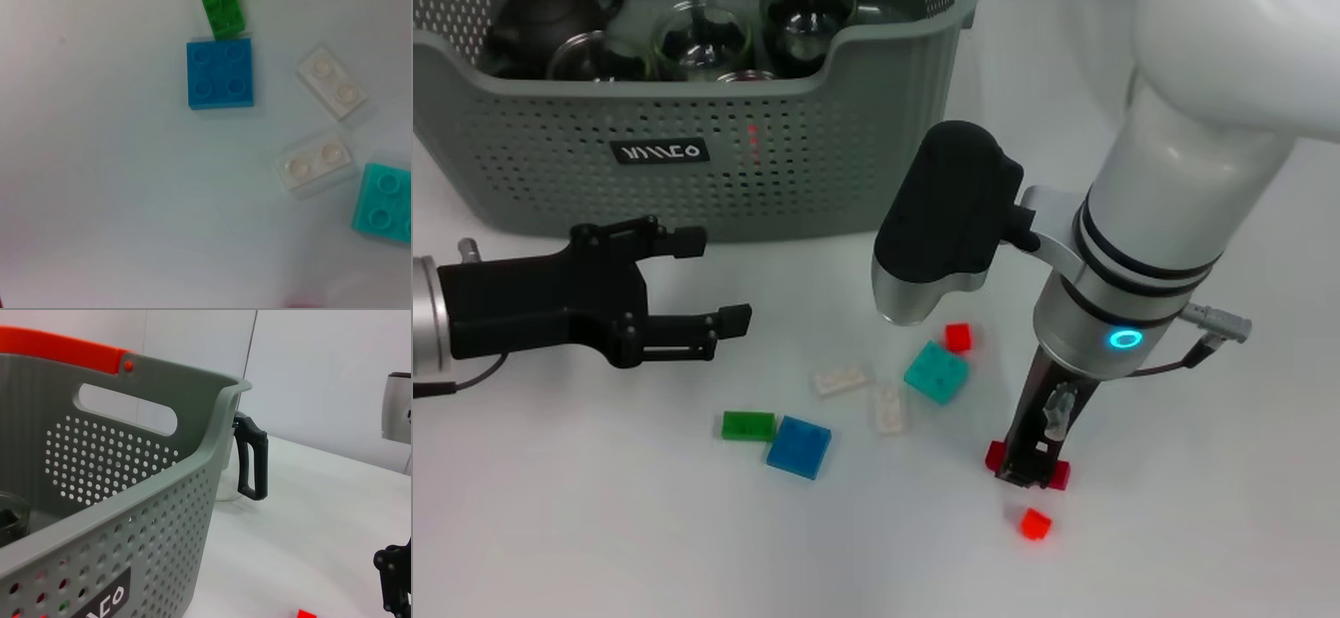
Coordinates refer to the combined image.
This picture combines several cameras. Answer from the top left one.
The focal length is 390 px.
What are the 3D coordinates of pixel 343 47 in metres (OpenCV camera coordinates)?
(0.064, -0.052, 0.188)

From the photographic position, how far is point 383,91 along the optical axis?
18.4 centimetres

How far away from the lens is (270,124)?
0.189 m

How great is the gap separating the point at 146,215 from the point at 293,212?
71mm

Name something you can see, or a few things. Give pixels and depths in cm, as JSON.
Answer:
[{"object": "blue block", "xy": [221, 74], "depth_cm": 18.3}]

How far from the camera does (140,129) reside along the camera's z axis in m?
0.195

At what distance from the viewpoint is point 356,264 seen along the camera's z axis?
180 millimetres

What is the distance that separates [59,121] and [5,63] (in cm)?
4.3

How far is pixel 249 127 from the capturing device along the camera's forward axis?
0.621ft

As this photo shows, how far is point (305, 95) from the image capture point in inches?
7.39

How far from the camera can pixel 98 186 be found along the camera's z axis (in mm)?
195

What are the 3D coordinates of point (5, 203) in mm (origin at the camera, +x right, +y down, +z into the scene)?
(-104, 24, 199)

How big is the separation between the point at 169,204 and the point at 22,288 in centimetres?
8.4

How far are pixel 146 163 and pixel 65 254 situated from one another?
6.0cm

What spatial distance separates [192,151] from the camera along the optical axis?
7.54 inches
